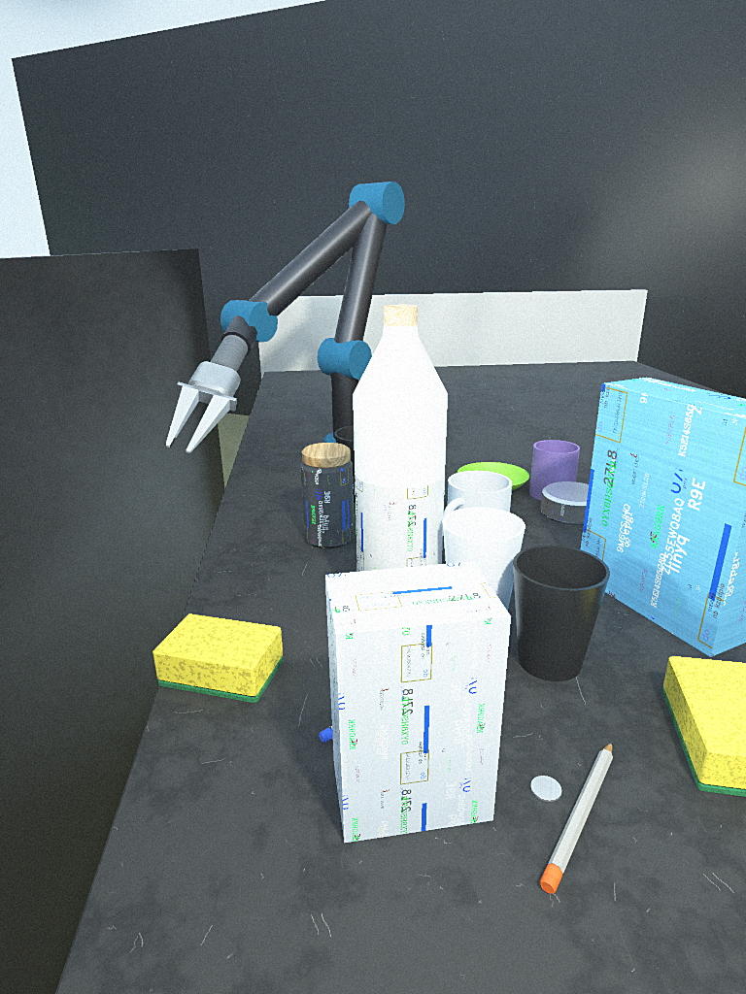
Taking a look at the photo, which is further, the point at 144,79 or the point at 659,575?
the point at 144,79

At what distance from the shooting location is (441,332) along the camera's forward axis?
74.93 inches

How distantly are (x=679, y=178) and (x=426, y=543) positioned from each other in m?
3.36

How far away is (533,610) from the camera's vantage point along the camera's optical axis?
0.52 m

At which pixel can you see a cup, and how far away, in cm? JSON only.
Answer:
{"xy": [557, 611], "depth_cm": 51.2}

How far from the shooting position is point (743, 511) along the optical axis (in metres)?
0.52

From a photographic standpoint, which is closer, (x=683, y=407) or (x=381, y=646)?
(x=381, y=646)

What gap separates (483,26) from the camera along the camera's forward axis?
10.609ft

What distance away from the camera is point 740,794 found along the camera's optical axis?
43.3 cm

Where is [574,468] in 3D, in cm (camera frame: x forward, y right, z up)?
(91.3, 29.8, 4.2)

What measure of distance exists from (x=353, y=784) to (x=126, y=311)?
92.5 cm

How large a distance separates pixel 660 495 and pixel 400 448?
10.24 inches

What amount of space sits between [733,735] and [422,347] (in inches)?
15.19

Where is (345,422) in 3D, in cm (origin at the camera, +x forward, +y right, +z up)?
(109.6, -4.9, 13.2)

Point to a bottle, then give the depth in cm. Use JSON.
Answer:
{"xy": [399, 450], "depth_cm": 55.2}

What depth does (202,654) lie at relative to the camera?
1.738 ft

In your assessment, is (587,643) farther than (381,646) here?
Yes

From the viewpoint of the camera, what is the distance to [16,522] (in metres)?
0.64

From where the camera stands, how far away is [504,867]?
38.7 cm
